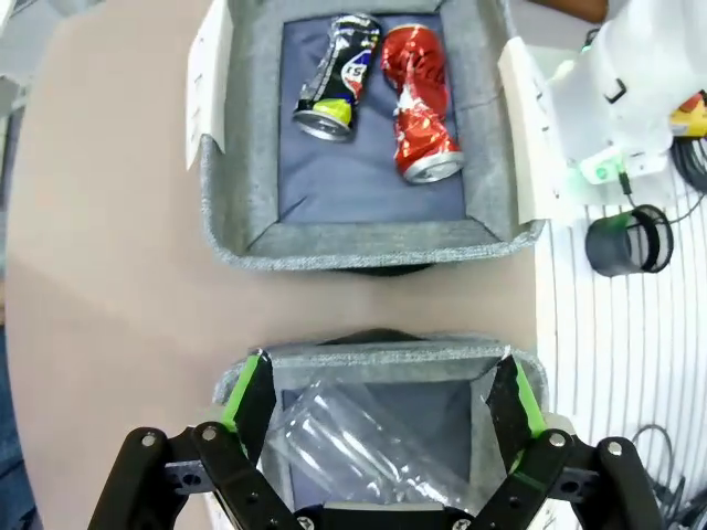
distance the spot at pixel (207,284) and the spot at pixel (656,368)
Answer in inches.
20.6 in or so.
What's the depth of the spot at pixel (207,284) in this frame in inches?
About 13.1 in from the camera.
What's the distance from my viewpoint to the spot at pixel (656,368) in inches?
Roughly 15.1 in from the viewpoint.
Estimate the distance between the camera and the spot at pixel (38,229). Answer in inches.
I'd estimate 12.5 in.
